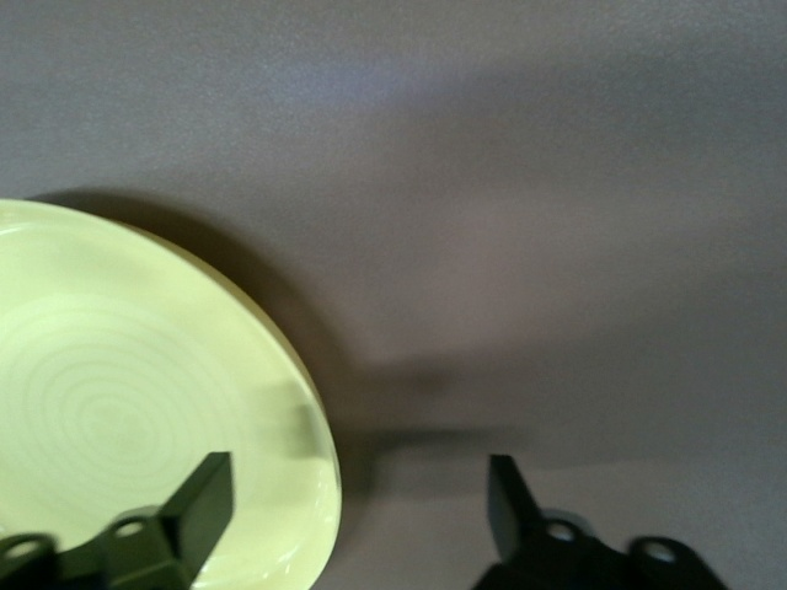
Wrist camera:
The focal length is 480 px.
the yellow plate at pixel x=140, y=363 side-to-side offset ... left: 77 mm
